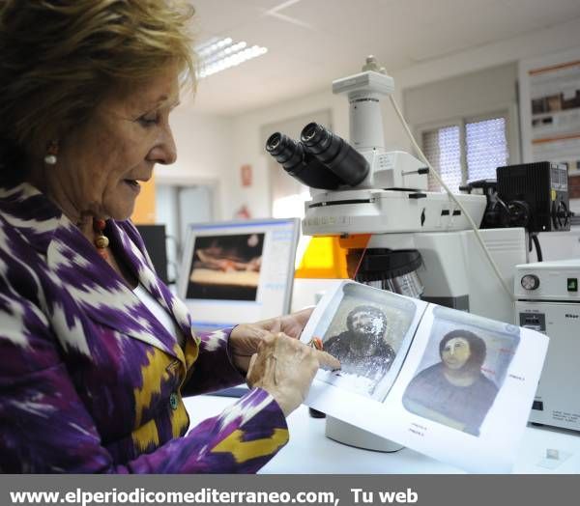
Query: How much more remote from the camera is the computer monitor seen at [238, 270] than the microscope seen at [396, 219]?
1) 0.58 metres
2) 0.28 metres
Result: 1)
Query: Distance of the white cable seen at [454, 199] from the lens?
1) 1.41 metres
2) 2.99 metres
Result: 1)
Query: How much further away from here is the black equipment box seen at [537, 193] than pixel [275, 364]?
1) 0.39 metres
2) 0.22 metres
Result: 1)
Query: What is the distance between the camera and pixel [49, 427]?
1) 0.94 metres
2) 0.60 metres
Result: 1)
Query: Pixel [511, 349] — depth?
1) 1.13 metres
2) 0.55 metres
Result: 1)
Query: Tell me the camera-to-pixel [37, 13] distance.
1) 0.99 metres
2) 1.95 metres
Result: 1)
